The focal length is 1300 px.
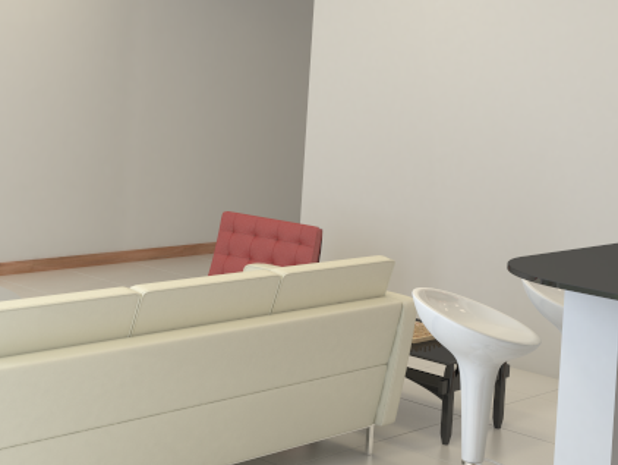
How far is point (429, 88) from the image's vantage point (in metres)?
8.34

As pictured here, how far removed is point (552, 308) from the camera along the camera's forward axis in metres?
5.07

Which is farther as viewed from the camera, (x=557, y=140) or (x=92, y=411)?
(x=557, y=140)

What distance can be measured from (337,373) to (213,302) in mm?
882

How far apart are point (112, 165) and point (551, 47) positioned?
12.8 ft

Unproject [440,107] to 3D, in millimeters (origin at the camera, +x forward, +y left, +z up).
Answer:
(8313, -827, 789)

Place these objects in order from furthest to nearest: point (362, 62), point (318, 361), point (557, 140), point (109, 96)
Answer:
point (109, 96), point (362, 62), point (557, 140), point (318, 361)

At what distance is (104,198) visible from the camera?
33.6 ft

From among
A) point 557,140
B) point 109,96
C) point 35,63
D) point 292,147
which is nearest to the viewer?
point 557,140

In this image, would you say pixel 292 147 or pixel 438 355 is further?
pixel 292 147

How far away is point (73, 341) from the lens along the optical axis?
15.1 feet

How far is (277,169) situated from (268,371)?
6.55 meters

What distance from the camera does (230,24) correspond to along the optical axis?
1107cm

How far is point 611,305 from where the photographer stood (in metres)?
4.27

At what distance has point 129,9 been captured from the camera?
33.3 feet

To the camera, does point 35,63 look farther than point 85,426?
Yes

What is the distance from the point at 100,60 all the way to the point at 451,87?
3.09 metres

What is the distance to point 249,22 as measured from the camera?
1125cm

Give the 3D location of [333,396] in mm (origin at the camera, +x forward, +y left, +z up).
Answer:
(5786, -95, -693)

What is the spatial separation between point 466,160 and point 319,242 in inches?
48.5

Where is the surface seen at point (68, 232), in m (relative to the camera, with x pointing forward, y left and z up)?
(10.00, 1.86, -0.01)

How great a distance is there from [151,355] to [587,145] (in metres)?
3.76

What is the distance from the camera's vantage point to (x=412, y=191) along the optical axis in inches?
334
